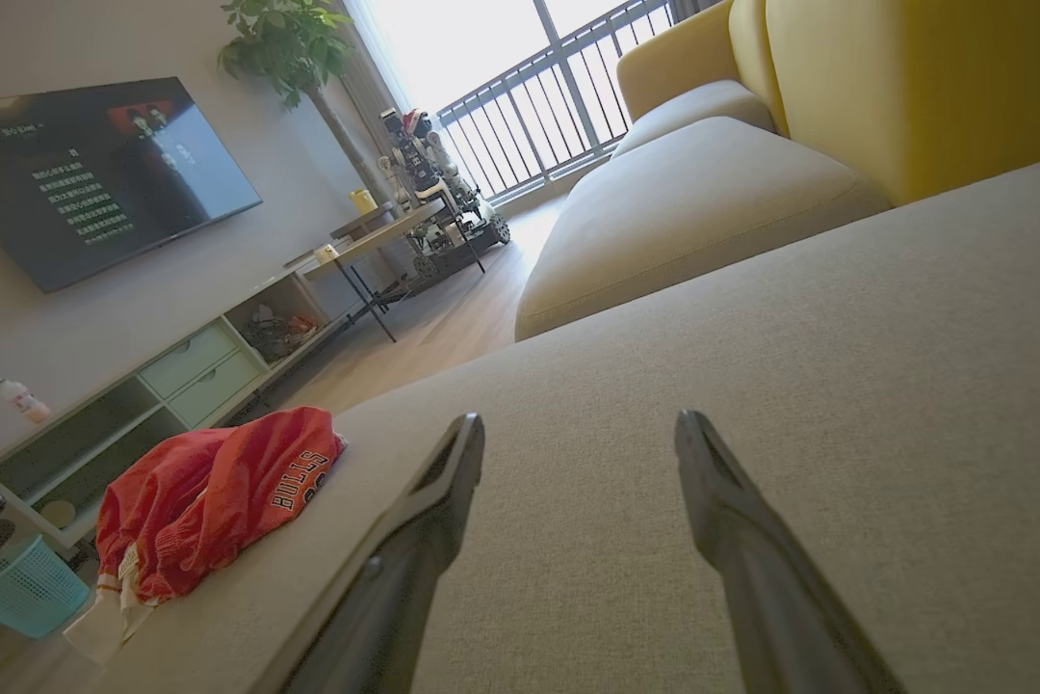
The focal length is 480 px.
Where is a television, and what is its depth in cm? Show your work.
Location: (99, 173)
Endpoints: (61, 91), (133, 257)
Size in the image = √((133 − 61)² + (257 − 91)²) = 181 px
Actual size ≈ 79.9 cm
Distance from the camera = focal length × actual size / size in the image = 480 × 79.9 / 181 = 211.9 cm
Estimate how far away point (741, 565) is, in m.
0.07
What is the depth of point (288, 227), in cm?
298.7
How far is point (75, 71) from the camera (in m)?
2.10
